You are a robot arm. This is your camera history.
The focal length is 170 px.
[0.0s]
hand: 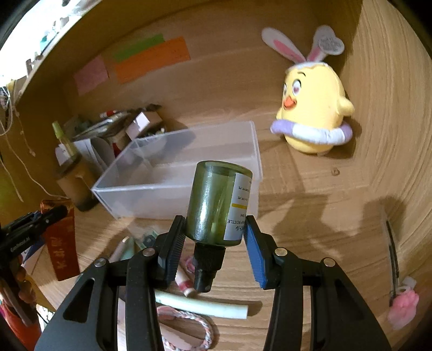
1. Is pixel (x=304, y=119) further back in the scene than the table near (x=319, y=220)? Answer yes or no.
Yes.
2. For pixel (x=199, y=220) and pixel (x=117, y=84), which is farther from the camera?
Pixel (x=117, y=84).
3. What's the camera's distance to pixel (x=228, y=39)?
~26.8 cm.
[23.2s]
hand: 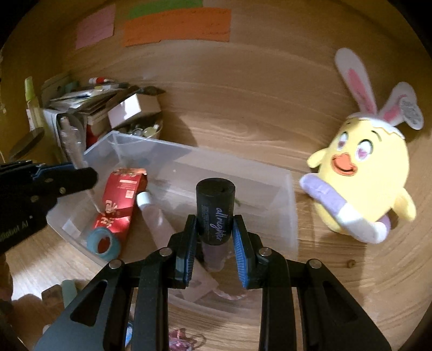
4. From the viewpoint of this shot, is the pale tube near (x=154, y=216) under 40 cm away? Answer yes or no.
Yes.
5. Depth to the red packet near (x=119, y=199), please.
~19.2 cm.
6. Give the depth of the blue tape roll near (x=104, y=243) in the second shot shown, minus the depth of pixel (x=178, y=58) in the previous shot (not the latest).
-15.5 cm.
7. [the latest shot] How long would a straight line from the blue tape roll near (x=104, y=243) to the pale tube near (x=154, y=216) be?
~7.2 cm.
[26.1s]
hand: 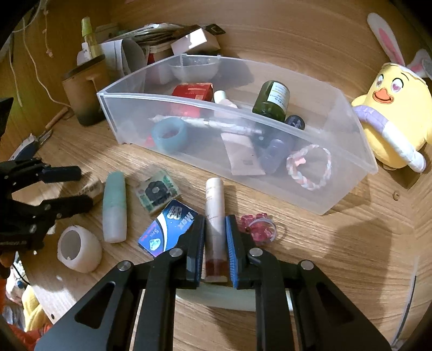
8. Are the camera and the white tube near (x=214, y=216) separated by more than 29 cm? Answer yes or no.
No.
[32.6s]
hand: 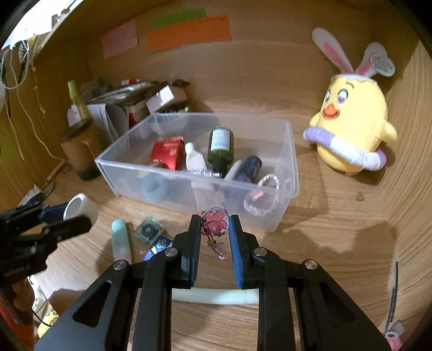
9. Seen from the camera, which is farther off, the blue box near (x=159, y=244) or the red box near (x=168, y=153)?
The red box.
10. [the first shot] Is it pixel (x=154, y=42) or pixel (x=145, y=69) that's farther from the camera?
Pixel (x=145, y=69).
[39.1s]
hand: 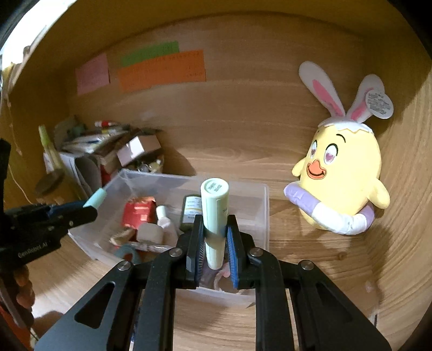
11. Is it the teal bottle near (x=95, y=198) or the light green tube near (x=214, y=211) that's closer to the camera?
The light green tube.
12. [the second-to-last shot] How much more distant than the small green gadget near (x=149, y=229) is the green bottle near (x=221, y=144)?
~6.0 cm.
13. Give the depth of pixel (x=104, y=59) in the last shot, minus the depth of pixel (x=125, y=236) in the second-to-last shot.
7.8 cm.
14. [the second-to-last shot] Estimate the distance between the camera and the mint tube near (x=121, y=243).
~17.0 cm.
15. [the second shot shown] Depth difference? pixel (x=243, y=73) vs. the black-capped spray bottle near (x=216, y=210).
~12.0 cm.
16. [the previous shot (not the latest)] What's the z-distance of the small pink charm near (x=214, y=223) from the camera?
~12.9 cm.
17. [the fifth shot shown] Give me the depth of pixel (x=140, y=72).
~27.5 cm.
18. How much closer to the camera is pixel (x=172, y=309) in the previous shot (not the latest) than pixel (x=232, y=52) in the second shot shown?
7.9 cm.
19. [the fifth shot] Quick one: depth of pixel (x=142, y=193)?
~30.4 cm.
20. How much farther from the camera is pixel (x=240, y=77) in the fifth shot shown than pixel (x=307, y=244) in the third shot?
13.9 cm.
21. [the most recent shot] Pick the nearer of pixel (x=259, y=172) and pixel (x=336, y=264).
Pixel (x=336, y=264).
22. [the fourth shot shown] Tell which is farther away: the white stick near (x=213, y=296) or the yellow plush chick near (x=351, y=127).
The yellow plush chick.
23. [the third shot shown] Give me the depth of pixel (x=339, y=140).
~13.6 cm.
